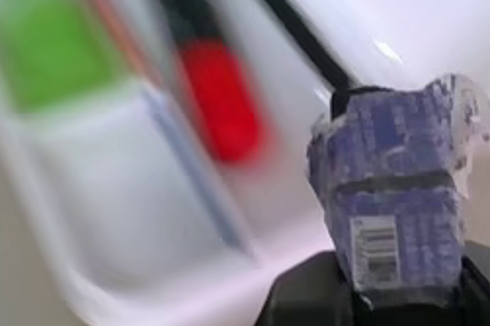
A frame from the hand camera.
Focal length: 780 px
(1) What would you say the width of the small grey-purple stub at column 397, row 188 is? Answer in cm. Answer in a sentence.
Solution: The physical width of the small grey-purple stub at column 397, row 188 comes out to 1.9 cm.
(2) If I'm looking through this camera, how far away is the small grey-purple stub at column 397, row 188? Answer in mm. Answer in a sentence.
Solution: The camera sees the small grey-purple stub at column 397, row 188 at a depth of 85 mm.
